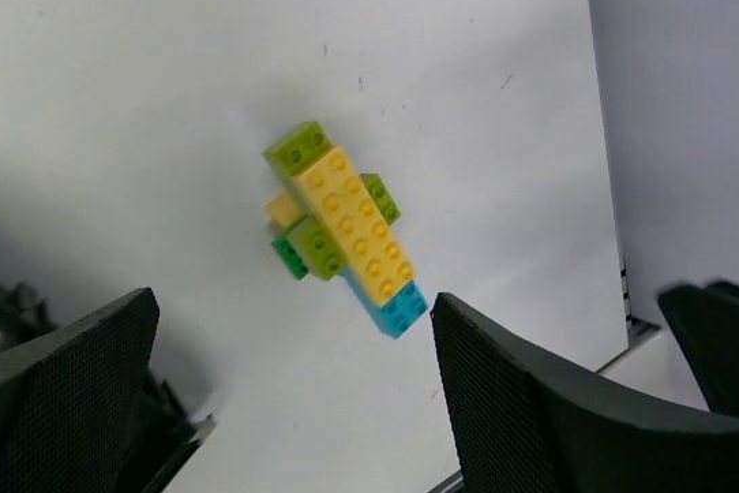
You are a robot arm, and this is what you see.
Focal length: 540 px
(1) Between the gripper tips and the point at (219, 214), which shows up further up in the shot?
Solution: the point at (219, 214)
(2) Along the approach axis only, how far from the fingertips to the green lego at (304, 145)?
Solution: 136 mm
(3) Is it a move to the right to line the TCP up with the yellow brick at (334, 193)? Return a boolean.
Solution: true
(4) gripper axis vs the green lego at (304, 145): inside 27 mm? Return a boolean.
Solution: false
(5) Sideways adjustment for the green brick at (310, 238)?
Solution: 3 mm to the right
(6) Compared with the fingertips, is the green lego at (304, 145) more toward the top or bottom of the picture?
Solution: top
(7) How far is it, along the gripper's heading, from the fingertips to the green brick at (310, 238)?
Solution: 109 mm
